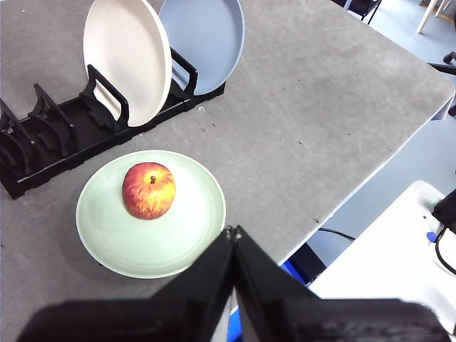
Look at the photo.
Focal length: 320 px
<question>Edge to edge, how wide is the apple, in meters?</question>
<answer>Approximately 0.070 metres</answer>
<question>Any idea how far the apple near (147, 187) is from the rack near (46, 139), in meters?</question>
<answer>Approximately 0.196 metres</answer>
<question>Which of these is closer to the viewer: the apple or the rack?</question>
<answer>The apple</answer>
